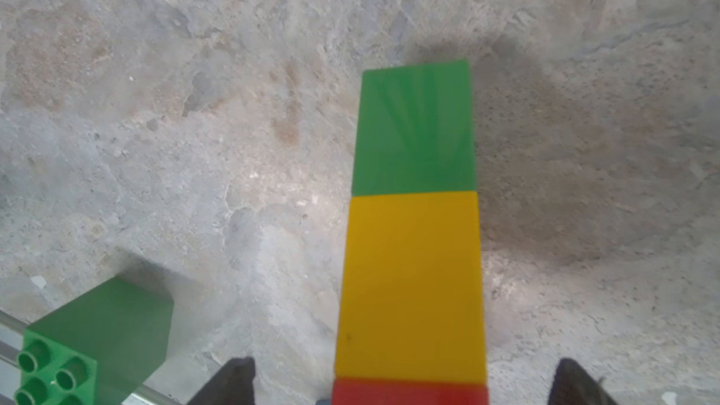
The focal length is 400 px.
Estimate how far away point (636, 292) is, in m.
0.141
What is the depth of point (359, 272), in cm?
9.0
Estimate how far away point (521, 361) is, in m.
0.153
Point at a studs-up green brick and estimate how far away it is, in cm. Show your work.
Location: (93, 350)
Edges: (53, 311), (131, 392)
Apparent span = sqrt((131 - 53)^2 + (392 - 311)^2) = 112 px
Physical span ≈ 4.3 cm
Depth = focal length * physical span / apparent span = 400 * 4.3 / 112 = 15.4 cm
